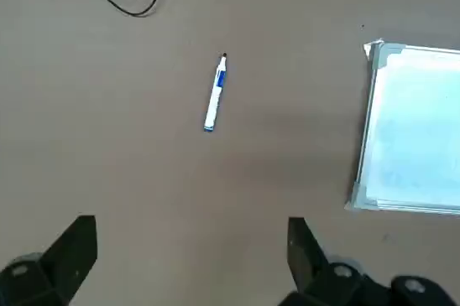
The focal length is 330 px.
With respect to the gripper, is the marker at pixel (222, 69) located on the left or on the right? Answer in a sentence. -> Pretty sure it's right.
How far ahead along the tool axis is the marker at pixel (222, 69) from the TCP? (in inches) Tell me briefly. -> The marker at pixel (222, 69): 16 in.
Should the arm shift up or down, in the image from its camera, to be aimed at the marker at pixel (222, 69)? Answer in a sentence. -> It's up.
